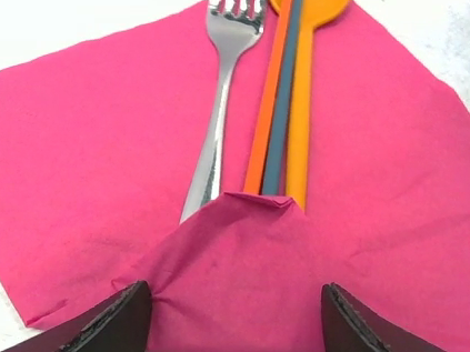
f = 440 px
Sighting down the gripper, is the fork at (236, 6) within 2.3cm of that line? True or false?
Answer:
false
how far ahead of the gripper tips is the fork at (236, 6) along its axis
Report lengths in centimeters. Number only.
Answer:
12.8
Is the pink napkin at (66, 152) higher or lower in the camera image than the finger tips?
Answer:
higher
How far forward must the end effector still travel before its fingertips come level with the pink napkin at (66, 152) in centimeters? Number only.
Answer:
5.1
